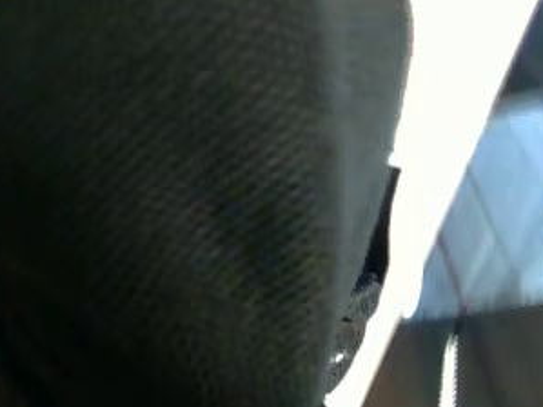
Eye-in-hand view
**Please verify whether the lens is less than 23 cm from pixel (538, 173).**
No

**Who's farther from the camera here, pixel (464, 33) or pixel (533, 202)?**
Pixel (533, 202) is further.

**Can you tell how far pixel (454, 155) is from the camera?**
About 39.9 cm.

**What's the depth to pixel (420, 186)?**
I'd estimate 41.2 cm.

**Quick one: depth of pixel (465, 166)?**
Approximately 41.1 cm.

